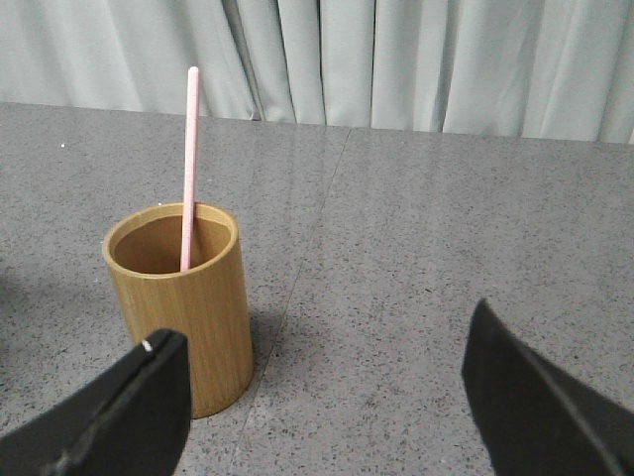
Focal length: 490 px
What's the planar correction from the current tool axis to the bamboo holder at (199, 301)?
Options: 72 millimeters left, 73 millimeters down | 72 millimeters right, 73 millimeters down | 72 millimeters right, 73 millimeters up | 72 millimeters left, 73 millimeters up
72 millimeters left, 73 millimeters down
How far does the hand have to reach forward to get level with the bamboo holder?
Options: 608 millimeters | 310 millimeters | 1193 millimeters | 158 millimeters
158 millimeters
